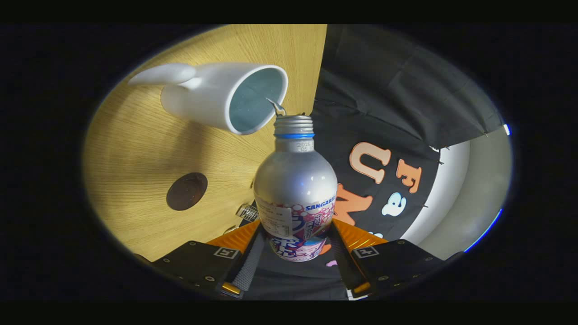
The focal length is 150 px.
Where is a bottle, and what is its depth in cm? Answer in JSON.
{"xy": [295, 178], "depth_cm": 9.3}
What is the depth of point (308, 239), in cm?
11.1
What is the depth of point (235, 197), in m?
0.470
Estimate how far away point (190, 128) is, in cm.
17.5
